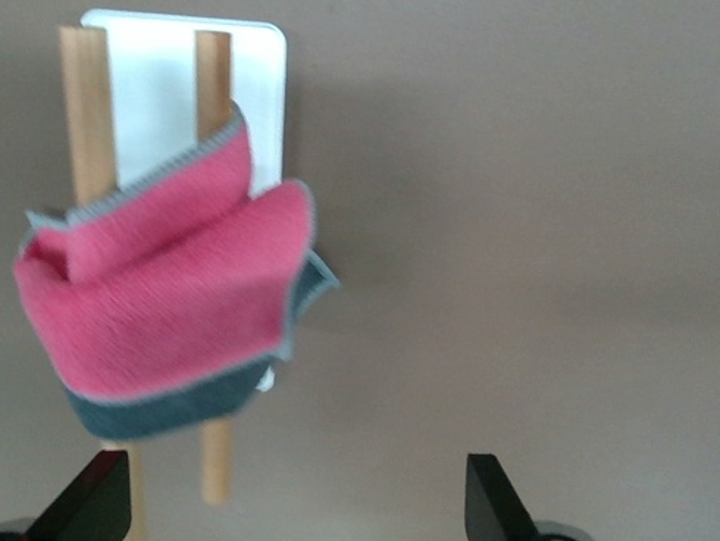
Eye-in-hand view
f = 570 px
Tell which is farther away: the spot at (157, 244) or the spot at (495, 453).
Answer:
The spot at (495, 453), by depth.
Which sits closer to the camera, the spot at (130, 62) or the spot at (478, 485), in this frame?
Answer:
The spot at (478, 485) is the nearer one.
How far are the spot at (276, 479) and the spot at (157, 244) from each other? (Unit: centimeters)
Answer:
I'd say 28.5 cm.
What depth does the camera see the spot at (41, 137) at? (Unit: centimeters)
Answer:
30.8 cm or so.
Which sits in front relative to the camera, the spot at (276, 479) or the spot at (168, 41)?
Answer:
The nearer one is the spot at (168, 41).
If you measured straight from the spot at (130, 62) to the spot at (478, 485) with a ruler, what would you get? (Unit: centimeters)
Answer:
It's about 27.1 cm.
